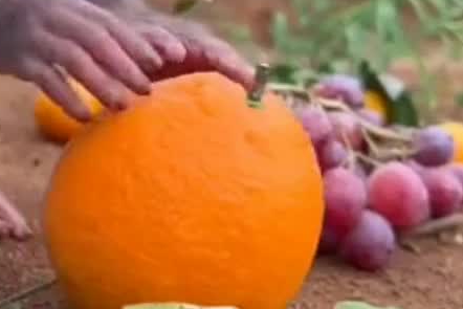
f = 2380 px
Operator: Of the red grape seen at x=343, y=199 and the orange fruit seen at x=184, y=205, which sits deeper in the scene?
Robot: the red grape
Operator: hey which is further back, the bunch of grapes or the spot at pixel x=292, y=50
Robot: the spot at pixel x=292, y=50
Operator: what's the real distance the spot at pixel x=292, y=50 to the red grape seen at x=343, y=199
(Unit: centimetres) Roughly is fine. Don't use digits.
Robot: thirty centimetres
Operator: distance from camera to the spot at pixel x=130, y=51 in centimetres? Roughly is fine. Don't use digits.
Robot: sixty-six centimetres
Operator: Give the 3D distance separating the bunch of grapes seen at x=378, y=173 and the orange fruit seen at x=184, y=205. (Unit: centimetres) Roughly is fine. Don't use digits.
Robot: nineteen centimetres
Operator: how far away is the spot at pixel x=111, y=208 from the camera in this shot
(Unit: centimetres) Roughly is fine. Don't use digits.
Robot: sixty-four centimetres
Operator: Taking depth into account, what's the distance between the spot at pixel x=130, y=51 and the spot at pixel x=402, y=190 in centimetres? Roughly is fine. Don't use digits.
Robot: eighteen centimetres
Operator: Let me know the depth of the spot at pixel x=402, y=190. (Unit: centimetres) Roughly is fine. Don't use digits.
Robot: eighty-one centimetres
